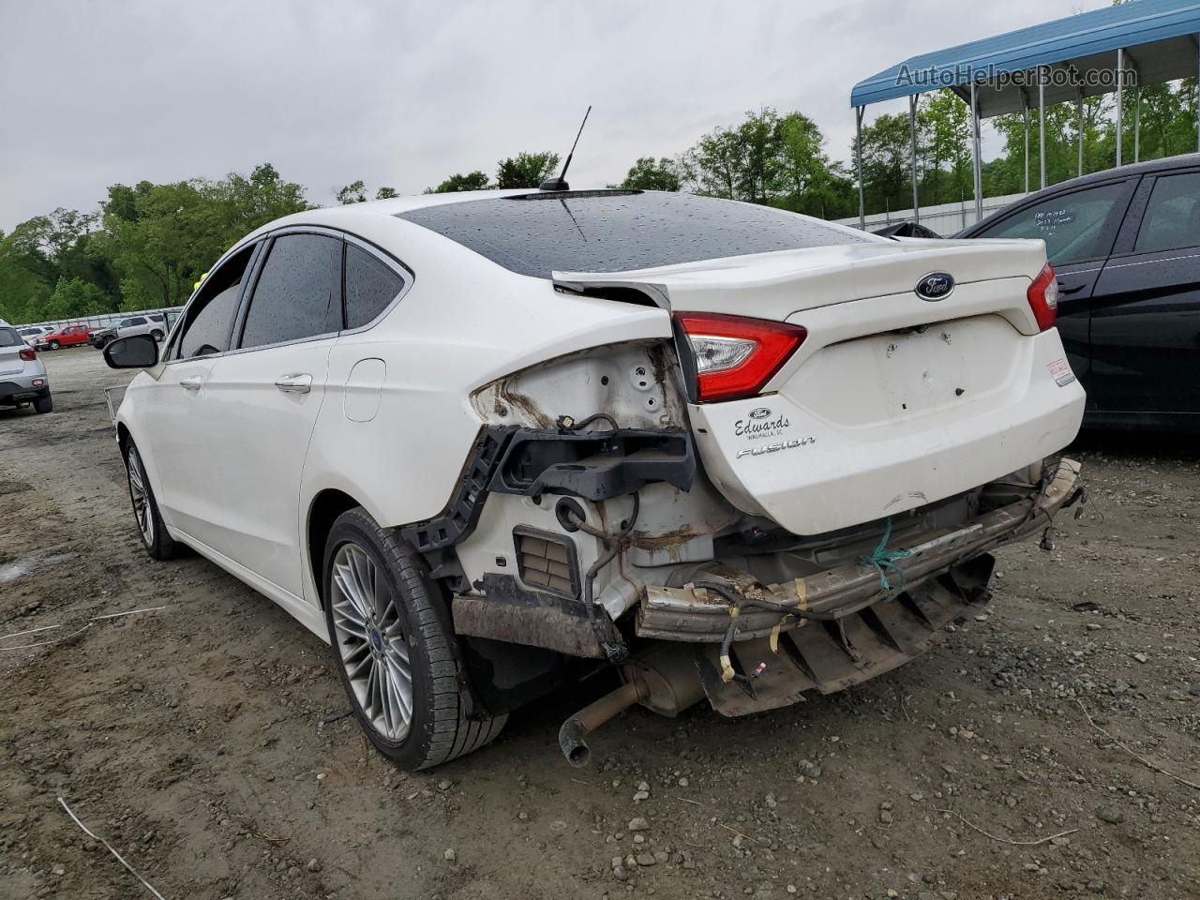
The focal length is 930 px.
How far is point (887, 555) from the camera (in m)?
2.28
